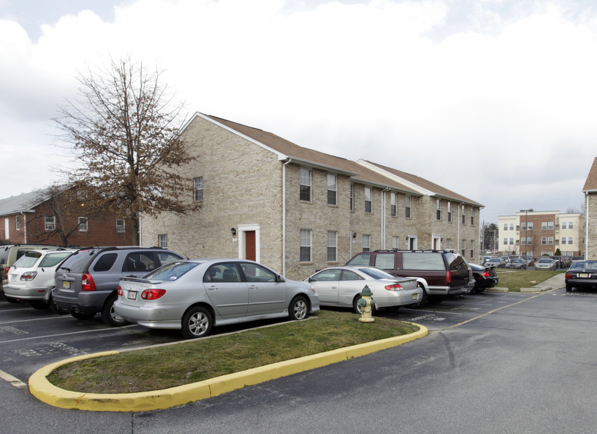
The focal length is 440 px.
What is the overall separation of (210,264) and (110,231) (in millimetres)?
38677

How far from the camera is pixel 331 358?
6.95 meters

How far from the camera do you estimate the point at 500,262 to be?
54.0m

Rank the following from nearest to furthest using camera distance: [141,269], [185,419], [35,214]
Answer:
[185,419], [141,269], [35,214]

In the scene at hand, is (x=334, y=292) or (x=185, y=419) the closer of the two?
(x=185, y=419)

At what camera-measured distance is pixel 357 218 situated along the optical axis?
80.6ft

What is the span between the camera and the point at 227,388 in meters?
5.42

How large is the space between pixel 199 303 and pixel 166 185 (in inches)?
547

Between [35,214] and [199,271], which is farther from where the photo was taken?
[35,214]

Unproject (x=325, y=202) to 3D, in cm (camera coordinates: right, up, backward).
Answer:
(134, 69, -2136)

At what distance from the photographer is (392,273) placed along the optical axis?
1422 cm

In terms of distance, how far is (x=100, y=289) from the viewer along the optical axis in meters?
9.44

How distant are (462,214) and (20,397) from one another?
118 feet

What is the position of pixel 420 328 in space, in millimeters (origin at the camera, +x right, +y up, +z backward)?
(2641, -2431, -9531)

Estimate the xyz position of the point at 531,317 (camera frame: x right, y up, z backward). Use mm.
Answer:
(6295, -2712, -11844)

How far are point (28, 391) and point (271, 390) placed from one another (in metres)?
2.89

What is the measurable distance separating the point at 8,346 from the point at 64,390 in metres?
3.60

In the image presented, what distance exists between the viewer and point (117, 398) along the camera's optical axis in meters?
4.73

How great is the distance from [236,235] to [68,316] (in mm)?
9917

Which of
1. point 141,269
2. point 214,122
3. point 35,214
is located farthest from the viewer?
point 35,214

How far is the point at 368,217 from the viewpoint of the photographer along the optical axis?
83.4ft

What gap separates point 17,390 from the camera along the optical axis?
5258 mm

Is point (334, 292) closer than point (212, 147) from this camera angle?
Yes
